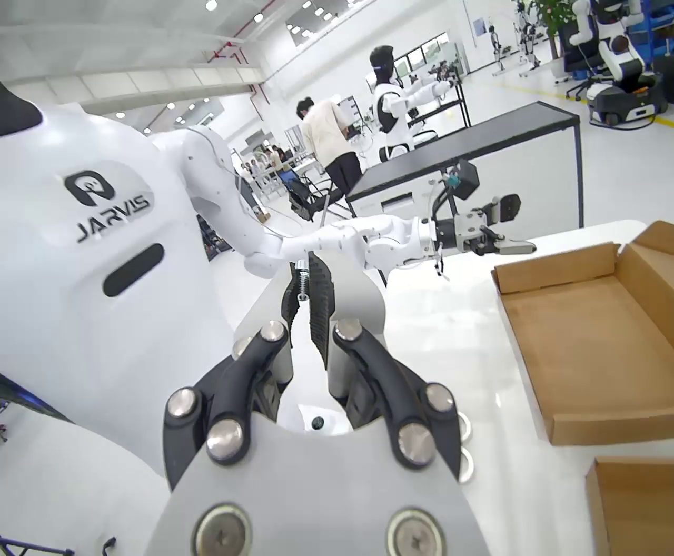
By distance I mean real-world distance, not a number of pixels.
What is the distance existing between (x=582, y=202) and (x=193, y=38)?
708.2cm

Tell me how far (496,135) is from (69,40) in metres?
5.963

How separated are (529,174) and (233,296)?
285.5 centimetres

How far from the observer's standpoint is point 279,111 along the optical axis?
21.402 feet

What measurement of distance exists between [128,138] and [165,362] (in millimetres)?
245

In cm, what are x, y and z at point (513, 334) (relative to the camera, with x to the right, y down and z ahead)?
(34.3, 11.7, 43.7)

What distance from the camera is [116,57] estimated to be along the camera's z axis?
13.870ft

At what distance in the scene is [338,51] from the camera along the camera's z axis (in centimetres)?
551.6

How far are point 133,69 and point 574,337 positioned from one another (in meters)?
7.044

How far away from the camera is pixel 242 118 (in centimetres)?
632.6

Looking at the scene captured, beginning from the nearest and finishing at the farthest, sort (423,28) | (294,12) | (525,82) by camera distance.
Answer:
(525,82) → (423,28) → (294,12)

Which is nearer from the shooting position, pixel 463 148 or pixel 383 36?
pixel 463 148

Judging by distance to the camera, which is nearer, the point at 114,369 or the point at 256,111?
the point at 114,369

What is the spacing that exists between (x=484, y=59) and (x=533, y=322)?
6863 mm

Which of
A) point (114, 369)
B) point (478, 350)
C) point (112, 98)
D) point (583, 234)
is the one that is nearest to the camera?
point (114, 369)

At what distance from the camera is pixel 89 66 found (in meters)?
4.033

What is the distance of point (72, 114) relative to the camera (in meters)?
0.226

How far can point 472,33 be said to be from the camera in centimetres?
463.0

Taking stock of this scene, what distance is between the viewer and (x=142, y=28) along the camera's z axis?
3.998 metres

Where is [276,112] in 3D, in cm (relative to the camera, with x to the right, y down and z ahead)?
(-126.6, -415.1, 652.7)

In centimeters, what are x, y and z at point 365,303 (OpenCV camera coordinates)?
(1.6, 1.3, 9.9)

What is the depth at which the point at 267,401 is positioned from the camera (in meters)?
0.079

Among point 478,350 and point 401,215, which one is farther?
point 401,215
